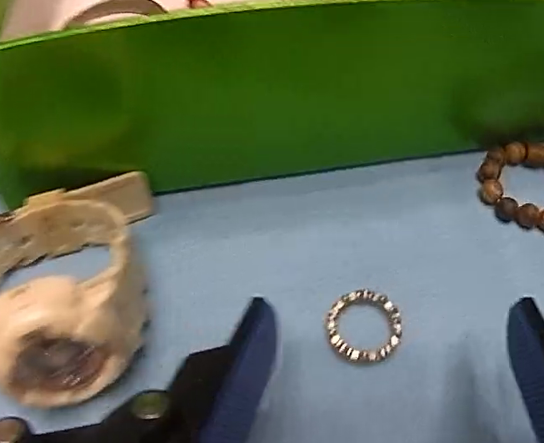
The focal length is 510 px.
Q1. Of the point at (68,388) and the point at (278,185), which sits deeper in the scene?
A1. The point at (278,185)

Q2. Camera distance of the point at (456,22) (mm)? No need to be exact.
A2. 124 millimeters

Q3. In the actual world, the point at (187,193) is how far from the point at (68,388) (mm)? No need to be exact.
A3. 78 millimeters

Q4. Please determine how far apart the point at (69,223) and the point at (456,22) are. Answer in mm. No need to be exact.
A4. 131 millimeters

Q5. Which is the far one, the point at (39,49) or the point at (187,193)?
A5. The point at (187,193)

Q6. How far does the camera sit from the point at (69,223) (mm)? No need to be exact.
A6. 157 millimeters

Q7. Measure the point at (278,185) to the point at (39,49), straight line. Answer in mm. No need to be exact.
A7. 92 millimeters

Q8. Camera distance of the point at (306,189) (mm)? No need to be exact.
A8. 175 millimeters

